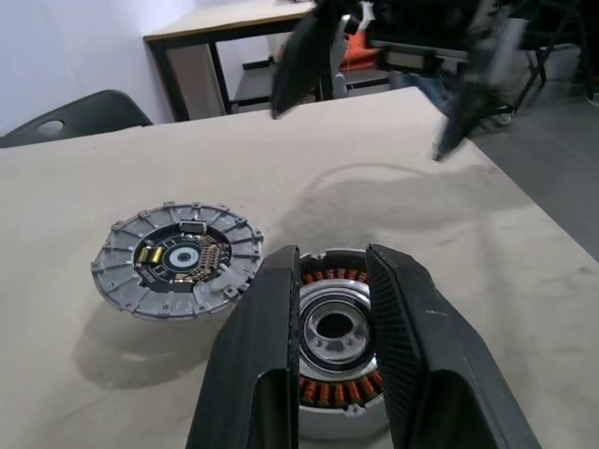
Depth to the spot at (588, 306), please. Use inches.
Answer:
7.1 in.
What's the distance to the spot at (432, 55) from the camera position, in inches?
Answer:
7.3 in.
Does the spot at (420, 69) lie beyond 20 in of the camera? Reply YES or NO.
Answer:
NO.
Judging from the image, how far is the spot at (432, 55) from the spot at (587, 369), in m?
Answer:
0.161 m.
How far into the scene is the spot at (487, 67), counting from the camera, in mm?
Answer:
143 mm.
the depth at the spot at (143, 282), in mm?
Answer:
183 mm.
